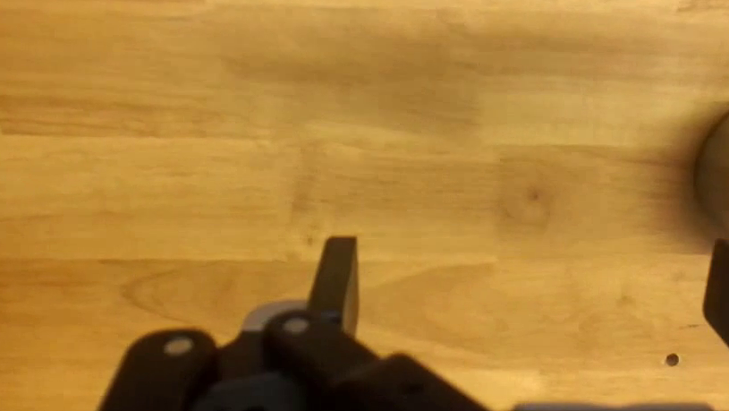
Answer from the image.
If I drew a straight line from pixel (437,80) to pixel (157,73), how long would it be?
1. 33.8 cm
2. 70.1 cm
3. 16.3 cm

3

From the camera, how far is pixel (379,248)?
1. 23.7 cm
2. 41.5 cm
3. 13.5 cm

2

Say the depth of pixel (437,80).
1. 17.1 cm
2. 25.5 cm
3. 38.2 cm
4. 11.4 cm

3

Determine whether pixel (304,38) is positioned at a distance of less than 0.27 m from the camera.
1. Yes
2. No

2

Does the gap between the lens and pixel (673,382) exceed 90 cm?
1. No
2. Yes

1

